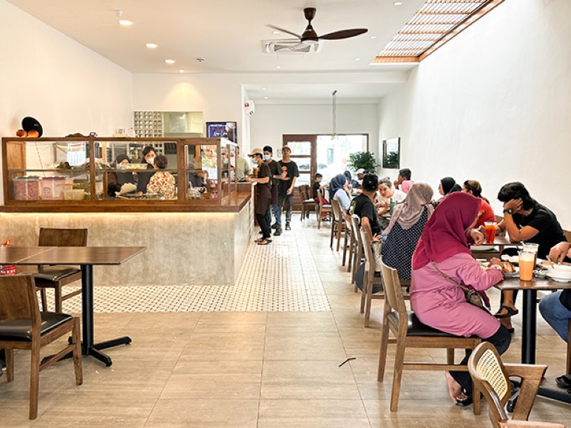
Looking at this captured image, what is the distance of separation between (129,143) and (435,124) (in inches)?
219

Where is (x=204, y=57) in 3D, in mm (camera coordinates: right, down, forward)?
(-1434, -2776, 8238)

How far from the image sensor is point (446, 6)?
6.33 meters

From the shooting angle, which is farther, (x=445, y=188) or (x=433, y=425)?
(x=445, y=188)

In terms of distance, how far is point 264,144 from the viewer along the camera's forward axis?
13678mm

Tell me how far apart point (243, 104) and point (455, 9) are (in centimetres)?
513

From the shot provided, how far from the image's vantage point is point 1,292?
2633 mm

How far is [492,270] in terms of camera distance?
266 cm

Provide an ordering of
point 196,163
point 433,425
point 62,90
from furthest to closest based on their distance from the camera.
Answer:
point 62,90, point 196,163, point 433,425

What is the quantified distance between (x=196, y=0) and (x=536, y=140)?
4.15m

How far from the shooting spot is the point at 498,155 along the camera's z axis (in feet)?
20.1

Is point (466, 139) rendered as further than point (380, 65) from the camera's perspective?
No

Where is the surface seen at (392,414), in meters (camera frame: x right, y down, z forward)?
(0.62, 1.16, 2.80)

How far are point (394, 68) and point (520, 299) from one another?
6.05 meters

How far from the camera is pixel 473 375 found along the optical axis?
4.96 ft

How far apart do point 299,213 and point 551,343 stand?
981 cm

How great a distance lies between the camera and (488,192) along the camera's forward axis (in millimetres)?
6407

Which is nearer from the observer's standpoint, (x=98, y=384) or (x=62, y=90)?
(x=98, y=384)

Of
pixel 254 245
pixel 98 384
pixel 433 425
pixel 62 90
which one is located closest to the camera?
pixel 433 425

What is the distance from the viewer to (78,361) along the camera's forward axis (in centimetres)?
313

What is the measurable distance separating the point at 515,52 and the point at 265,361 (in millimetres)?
4649

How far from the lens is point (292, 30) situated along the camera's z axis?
22.2 ft

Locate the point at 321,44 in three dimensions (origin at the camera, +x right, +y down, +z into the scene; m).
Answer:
(0.56, -2.66, 7.32)
